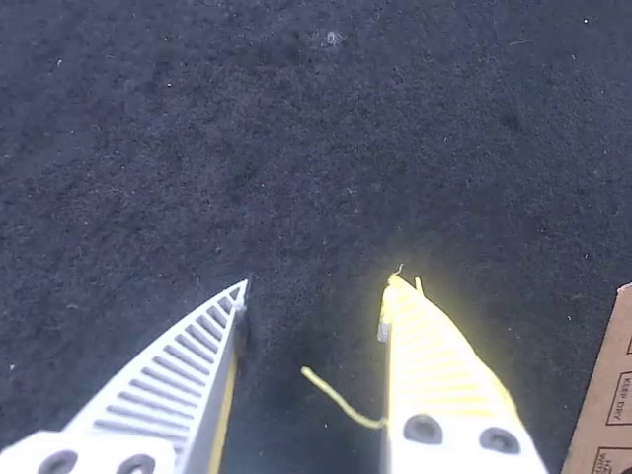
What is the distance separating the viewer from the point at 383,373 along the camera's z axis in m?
0.168

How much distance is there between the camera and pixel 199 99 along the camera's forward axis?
0.197 meters

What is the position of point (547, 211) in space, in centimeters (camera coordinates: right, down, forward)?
(11.7, -1.0, 21.6)

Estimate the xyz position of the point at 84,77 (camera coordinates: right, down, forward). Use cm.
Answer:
(-9.2, -6.5, 18.9)

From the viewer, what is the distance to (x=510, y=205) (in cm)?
21.3

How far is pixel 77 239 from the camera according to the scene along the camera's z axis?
0.535 feet

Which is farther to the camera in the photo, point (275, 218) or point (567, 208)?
point (567, 208)

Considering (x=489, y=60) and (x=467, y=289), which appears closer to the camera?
(x=467, y=289)

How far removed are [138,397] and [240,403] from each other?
71 millimetres

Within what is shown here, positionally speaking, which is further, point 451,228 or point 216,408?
point 451,228

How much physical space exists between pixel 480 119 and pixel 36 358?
0.218 m

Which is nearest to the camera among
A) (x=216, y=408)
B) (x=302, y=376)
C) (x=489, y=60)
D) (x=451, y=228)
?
(x=216, y=408)

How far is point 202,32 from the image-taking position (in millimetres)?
212

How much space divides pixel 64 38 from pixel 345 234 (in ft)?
0.483

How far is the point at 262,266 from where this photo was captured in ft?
0.571

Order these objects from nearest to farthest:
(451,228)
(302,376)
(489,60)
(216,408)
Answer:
(216,408)
(302,376)
(451,228)
(489,60)

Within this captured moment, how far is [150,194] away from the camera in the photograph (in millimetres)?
176

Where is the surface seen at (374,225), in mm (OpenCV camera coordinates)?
(30, -3, 192)

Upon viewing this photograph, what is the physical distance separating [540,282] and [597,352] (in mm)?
37

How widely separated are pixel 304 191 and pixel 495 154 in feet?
0.334

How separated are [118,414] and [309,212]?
0.118 metres

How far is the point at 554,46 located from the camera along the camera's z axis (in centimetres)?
26.6

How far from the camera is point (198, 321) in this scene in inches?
4.43
